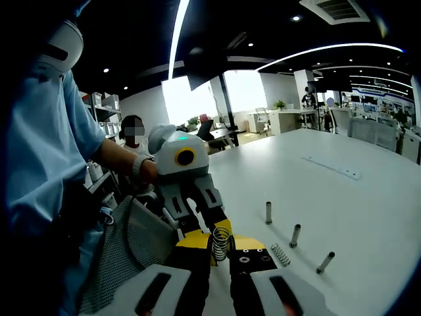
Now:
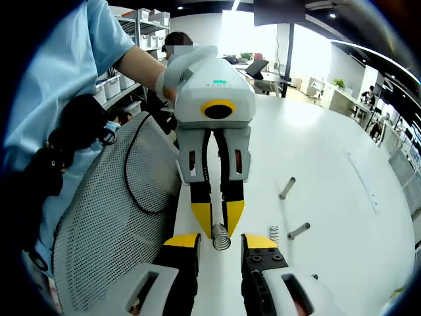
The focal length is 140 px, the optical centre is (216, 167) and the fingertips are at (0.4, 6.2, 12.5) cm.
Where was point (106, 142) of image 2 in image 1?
[106, 224]
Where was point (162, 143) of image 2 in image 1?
[151, 220]
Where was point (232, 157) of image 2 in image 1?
[205, 194]
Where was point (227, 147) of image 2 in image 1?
[199, 190]
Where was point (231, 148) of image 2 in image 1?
[202, 189]
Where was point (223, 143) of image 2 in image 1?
[195, 190]
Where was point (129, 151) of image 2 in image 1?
[127, 230]
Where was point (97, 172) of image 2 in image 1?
[105, 250]
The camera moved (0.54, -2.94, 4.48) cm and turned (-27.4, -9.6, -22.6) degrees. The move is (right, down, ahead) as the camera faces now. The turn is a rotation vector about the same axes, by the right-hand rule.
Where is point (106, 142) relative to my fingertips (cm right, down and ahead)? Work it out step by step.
In image 1: (106, 224)
Lens distortion: too large to triangulate
Depth by eye ≈ 16.0 cm
Right of the camera ≈ -16.7 cm
Down from the camera ≈ -3.9 cm
Offset = (right, down, depth) - fingertips = (-16.7, -3.9, 16.0) - (0.4, 6.2, 12.5) = (-17.1, -10.1, 3.5) cm
Between the fingers? no
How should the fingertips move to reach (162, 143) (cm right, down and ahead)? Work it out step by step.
In image 1: (151, 220)
Lens distortion: too large to triangulate
Depth by eye ≈ 28.3 cm
Right of the camera ≈ -11.8 cm
Down from the camera ≈ -5.4 cm
Offset = (right, down, depth) - fingertips = (-11.8, -5.4, 28.3) - (0.4, 6.2, 12.5) = (-12.2, -11.6, 15.8) cm
Between the fingers? no
